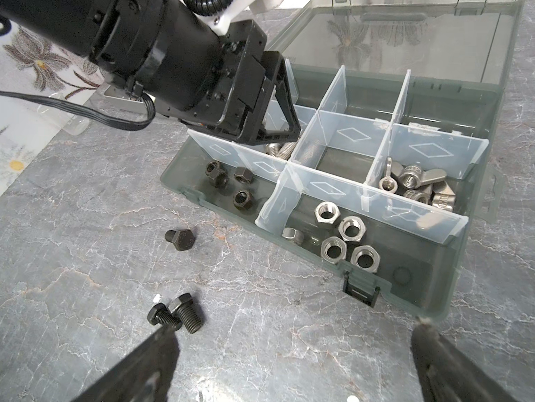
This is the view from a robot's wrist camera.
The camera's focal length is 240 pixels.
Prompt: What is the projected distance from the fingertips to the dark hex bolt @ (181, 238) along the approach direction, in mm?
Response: Estimated 163 mm.

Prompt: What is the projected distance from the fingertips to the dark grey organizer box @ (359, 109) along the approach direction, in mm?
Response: Estimated 252 mm.

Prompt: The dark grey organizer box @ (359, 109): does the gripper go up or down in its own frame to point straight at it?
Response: In the tool frame, the vertical direction toward the dark grey organizer box @ (359, 109) is up.

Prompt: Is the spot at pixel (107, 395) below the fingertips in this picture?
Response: Yes.

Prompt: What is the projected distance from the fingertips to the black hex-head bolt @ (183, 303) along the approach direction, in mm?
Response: Estimated 107 mm.

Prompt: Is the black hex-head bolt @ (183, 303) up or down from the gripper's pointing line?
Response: In the gripper's own frame, pointing straight at the black hex-head bolt @ (183, 303) requires the gripper to move down.

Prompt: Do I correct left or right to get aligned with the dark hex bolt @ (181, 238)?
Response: Left, as far as I can tell.

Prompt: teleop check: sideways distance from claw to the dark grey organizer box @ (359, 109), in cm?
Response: It's 8.2 cm to the right.

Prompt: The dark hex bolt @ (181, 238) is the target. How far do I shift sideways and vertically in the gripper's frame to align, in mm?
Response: To line the gripper up with the dark hex bolt @ (181, 238) in its own frame, it should move 127 mm to the left and 65 mm down.

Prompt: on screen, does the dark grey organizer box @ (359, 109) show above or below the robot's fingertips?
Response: In the picture, the dark grey organizer box @ (359, 109) is above the robot's fingertips.

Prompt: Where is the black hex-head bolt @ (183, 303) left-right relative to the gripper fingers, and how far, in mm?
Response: Roughly 108 mm to the left for the black hex-head bolt @ (183, 303).

